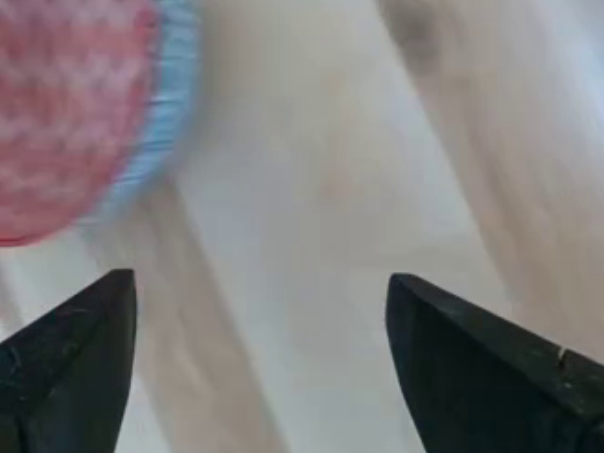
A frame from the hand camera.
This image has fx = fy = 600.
The scene depth at point (488, 317) is 89 millimeters.
The image puts point (133, 10) at a depth of 149 millimeters.
Point (542, 284) lies at roughly 185 millimeters from the camera.
From the viewpoint of this photo, point (310, 188) is 198 millimeters away.
The camera is separated from point (315, 267) by 201 millimeters.
The depth of point (549, 157) is 180 millimeters.
The image puts point (325, 148) at a depth of 195 millimeters.
As the crow flies, point (549, 157) to point (488, 317) is 106 millimeters.
